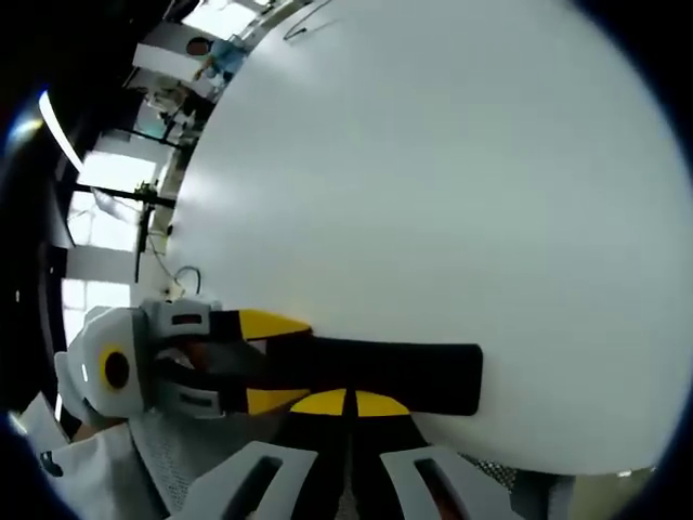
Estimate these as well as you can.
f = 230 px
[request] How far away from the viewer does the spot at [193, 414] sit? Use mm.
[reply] 119 millimetres
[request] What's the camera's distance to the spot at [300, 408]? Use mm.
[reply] 81 millimetres
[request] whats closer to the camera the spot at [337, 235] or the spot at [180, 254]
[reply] the spot at [337, 235]
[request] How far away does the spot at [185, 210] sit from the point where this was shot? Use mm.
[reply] 455 millimetres
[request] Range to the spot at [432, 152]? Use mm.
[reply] 122 millimetres
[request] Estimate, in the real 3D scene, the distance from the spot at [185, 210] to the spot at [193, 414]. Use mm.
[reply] 525 millimetres
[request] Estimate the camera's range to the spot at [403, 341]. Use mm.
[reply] 125 millimetres
